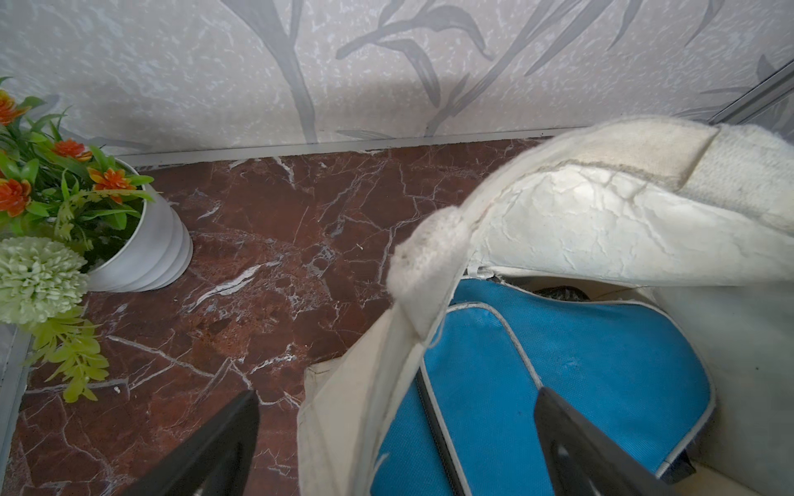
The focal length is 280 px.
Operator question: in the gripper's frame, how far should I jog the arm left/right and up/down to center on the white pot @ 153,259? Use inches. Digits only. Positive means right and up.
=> (-10.3, -2.3)
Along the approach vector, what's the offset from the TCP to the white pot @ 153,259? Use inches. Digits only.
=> 7.9
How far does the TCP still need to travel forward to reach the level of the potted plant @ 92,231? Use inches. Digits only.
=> 6.8
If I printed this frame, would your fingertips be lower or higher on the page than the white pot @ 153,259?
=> lower
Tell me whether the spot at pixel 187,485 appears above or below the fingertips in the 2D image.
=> below
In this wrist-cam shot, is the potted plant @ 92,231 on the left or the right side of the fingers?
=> left
